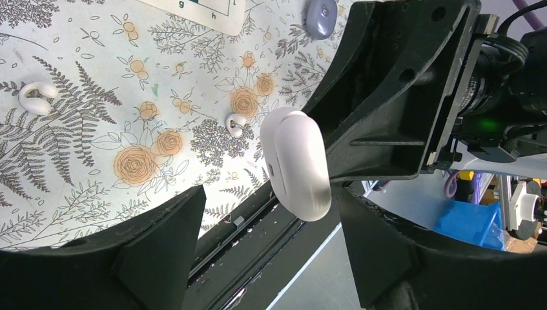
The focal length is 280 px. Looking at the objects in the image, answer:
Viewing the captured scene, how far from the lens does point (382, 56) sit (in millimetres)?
183

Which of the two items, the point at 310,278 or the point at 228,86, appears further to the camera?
the point at 310,278

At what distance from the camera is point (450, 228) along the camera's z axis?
709 millimetres

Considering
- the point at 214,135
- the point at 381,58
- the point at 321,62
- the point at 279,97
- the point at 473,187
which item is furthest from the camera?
the point at 473,187

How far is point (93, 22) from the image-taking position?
9.84 inches

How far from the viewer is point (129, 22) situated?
0.877 ft

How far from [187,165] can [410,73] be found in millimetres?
244

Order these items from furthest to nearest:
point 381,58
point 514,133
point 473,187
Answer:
point 473,187 → point 514,133 → point 381,58

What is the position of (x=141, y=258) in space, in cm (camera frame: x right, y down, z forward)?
(-3.9, 3.0, 8.0)

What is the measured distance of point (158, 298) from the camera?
0.093m

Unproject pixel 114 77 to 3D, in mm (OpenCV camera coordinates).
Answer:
(-151, -74, 263)

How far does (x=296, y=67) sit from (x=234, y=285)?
31.3cm

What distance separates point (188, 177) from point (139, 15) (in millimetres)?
172

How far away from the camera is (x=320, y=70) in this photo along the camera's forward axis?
1.416 feet

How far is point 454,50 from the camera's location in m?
0.144

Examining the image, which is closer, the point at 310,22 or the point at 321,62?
the point at 310,22

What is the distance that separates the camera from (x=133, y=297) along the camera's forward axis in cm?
7.6

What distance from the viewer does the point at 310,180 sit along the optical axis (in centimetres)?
13.6

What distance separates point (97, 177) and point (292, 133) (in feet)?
0.725

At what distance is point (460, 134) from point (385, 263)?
0.233 meters

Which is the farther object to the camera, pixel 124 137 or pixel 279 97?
pixel 279 97

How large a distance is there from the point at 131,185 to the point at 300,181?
21.4 centimetres

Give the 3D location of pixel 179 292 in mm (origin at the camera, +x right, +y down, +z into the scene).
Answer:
(-38, 57, 113)
